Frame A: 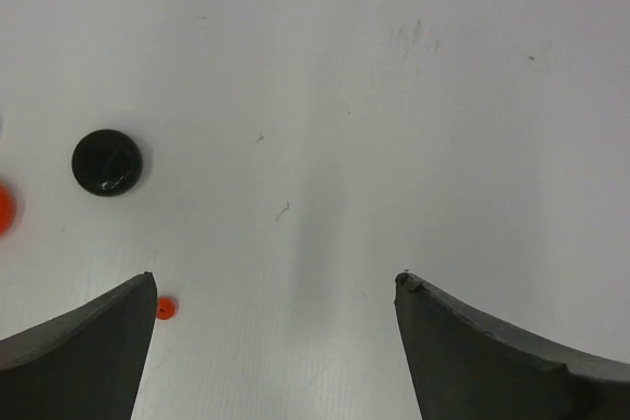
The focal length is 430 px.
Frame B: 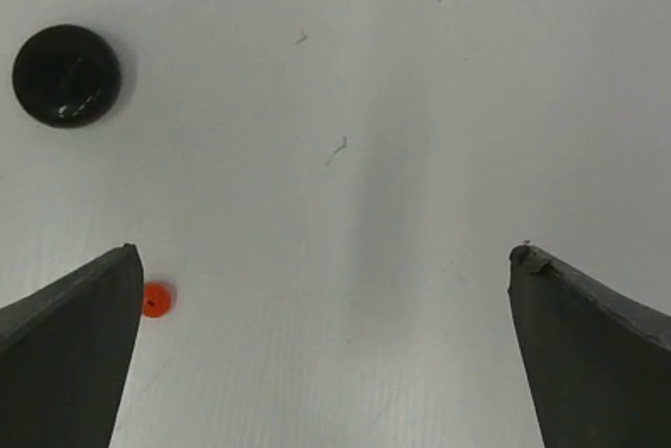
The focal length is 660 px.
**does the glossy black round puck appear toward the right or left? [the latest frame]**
left

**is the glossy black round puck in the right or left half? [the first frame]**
left

